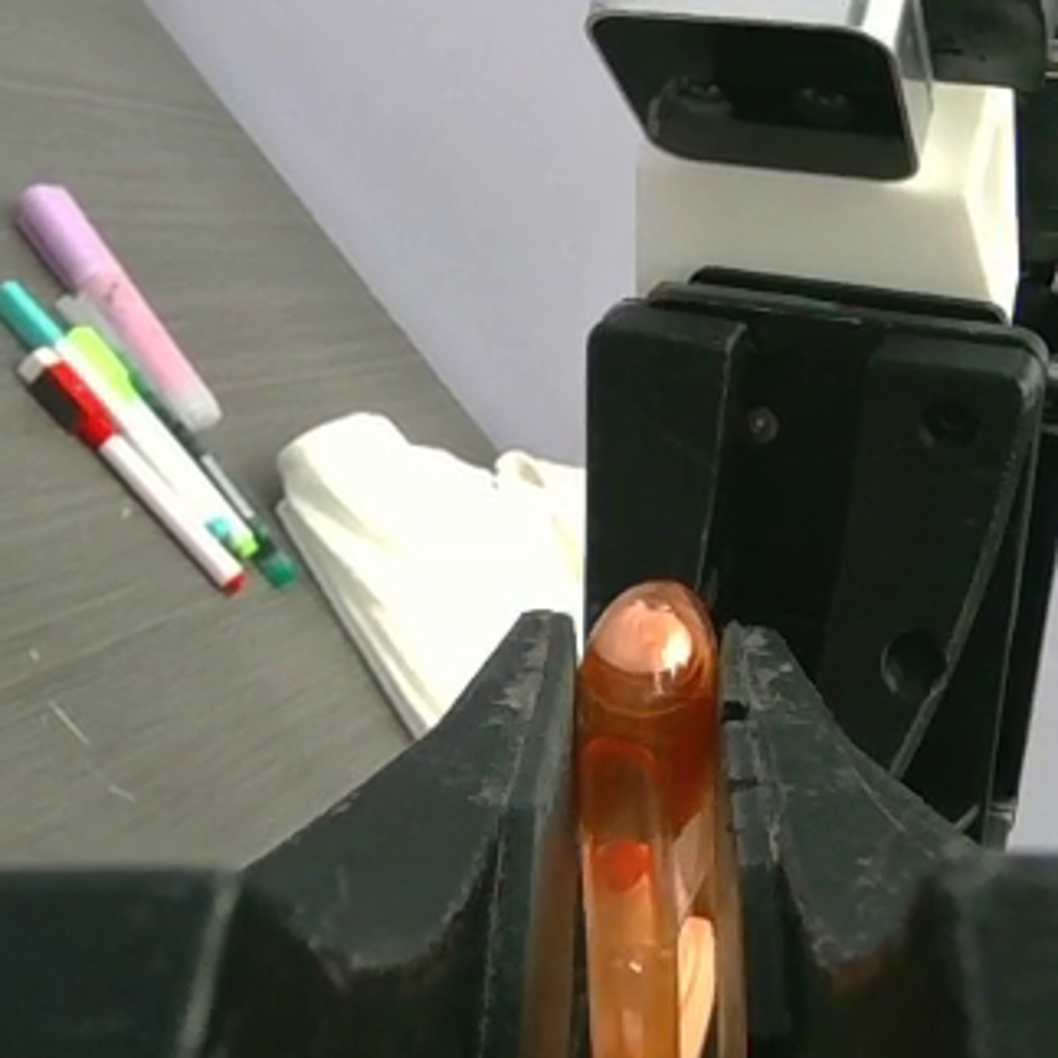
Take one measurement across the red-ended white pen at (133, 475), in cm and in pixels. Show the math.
Actual size ≈ 11.0 cm
Edge pixels: (31, 356), (234, 592)
Size in the image = sqrt((234 - 31)^2 + (592 - 356)^2) = 311 px
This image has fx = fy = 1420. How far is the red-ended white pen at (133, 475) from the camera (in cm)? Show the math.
Depth = focal length * actual size / size in the image = 1420 * 11.0 / 311 = 50.2 cm
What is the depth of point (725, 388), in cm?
19.7
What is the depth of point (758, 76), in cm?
18.5
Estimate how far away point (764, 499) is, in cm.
20.9
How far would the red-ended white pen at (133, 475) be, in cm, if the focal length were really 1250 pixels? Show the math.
Depth = focal length * actual size / size in the image = 1250 * 11.0 / 311 = 44.2 cm
